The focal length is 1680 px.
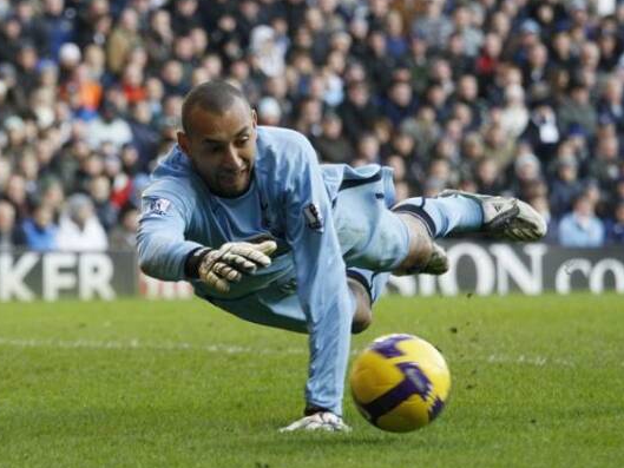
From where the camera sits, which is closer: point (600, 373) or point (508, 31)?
point (600, 373)

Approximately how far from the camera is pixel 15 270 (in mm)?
20378

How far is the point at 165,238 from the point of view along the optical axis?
7828mm

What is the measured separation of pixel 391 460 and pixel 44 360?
5759 millimetres

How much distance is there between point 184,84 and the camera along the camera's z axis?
22223mm

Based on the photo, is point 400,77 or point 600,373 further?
point 400,77

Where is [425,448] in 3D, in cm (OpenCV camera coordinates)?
(52, 100, 779)

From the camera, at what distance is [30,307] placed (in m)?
18.6

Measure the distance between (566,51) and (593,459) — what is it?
1787 centimetres

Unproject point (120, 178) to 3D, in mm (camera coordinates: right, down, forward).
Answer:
(-2404, -698, 21116)

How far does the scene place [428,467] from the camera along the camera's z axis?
725cm

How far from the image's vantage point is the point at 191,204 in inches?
328

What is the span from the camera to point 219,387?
10.8 m

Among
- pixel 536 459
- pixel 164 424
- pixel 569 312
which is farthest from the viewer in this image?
pixel 569 312

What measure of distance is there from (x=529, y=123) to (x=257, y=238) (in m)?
15.8

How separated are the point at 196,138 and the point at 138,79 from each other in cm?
1397

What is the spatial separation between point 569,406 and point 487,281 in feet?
41.4

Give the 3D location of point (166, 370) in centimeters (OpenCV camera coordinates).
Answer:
(-103, 97, 1189)

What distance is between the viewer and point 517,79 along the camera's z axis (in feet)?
78.0

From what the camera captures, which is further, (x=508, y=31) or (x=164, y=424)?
(x=508, y=31)

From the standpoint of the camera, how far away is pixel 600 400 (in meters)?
9.60

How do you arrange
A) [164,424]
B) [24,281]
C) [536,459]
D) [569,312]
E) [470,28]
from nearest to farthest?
1. [536,459]
2. [164,424]
3. [569,312]
4. [24,281]
5. [470,28]

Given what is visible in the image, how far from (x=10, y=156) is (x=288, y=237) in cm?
1277
